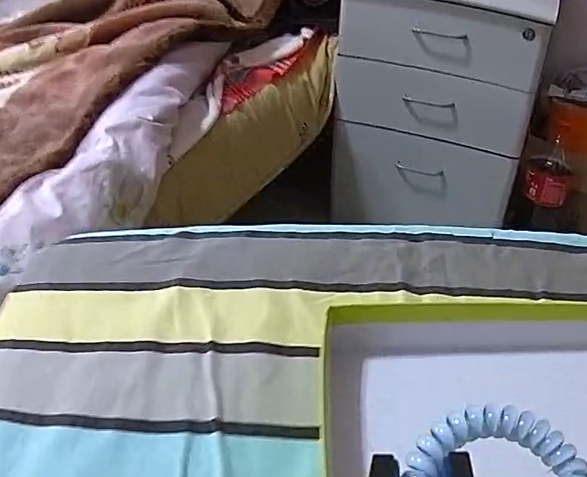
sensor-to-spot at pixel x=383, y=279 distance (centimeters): 32.5
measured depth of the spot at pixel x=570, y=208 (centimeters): 113.0
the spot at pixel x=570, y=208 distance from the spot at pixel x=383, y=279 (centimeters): 100.5
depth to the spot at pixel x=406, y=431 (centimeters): 23.3
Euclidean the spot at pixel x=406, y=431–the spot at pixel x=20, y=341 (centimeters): 23.8
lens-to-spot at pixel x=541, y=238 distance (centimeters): 35.7
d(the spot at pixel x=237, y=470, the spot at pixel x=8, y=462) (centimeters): 12.6
